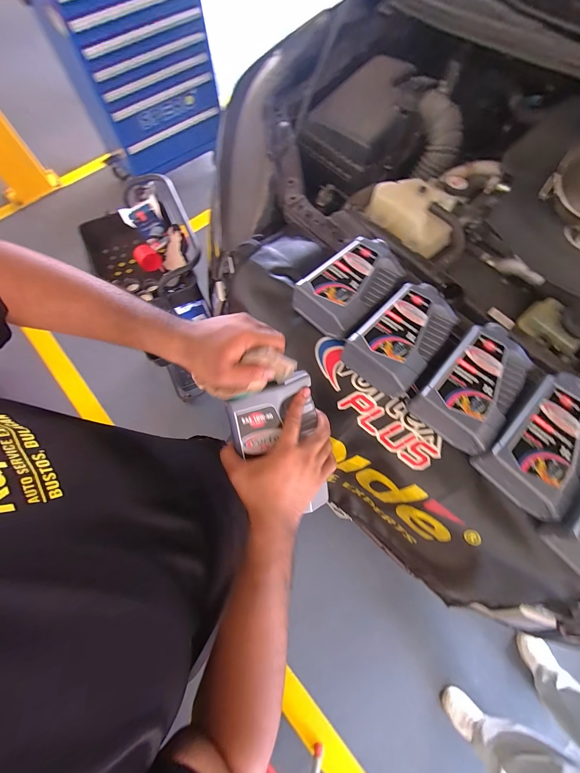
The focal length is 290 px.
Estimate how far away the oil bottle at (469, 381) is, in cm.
47.3
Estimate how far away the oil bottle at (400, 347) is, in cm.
50.0
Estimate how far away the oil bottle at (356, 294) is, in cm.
53.5
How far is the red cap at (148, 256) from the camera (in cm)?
95.3
